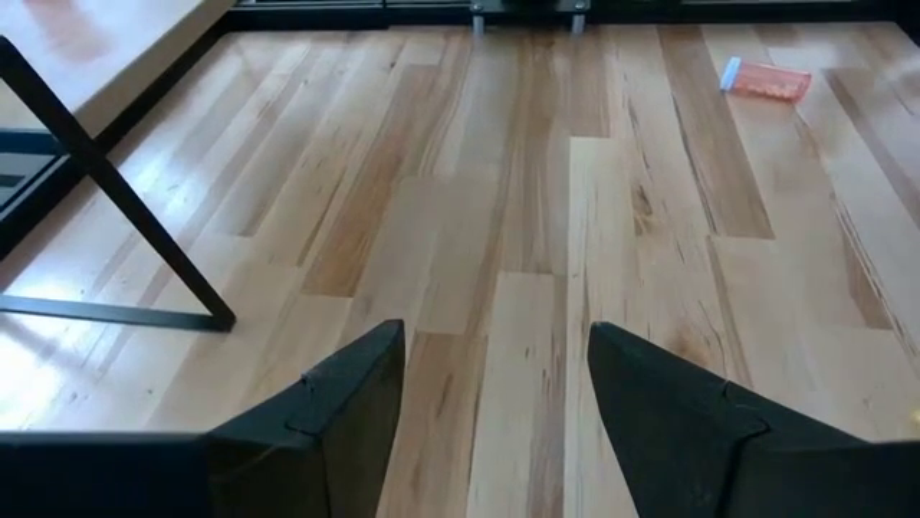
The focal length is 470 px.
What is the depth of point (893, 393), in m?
0.231
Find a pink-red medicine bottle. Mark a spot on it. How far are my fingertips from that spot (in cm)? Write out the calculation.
Where the fingertips would meet: pixel (506, 344), depth ≈ 11.0 cm
Pink-red medicine bottle: pixel (749, 78), depth ≈ 39.8 cm
Forward = object depth - fingertip depth = 39.8 - 11.0 = 28.8 cm
Right of the fingertips ≈ 23.7 cm
Down from the fingertips ≈ -17.8 cm
Straight-line distance = √(forward² + right² + down²) = √(28.8² + 23.7² + (-17.8)²) = 41.3 cm
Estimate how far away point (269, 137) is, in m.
0.412
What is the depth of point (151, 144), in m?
0.418
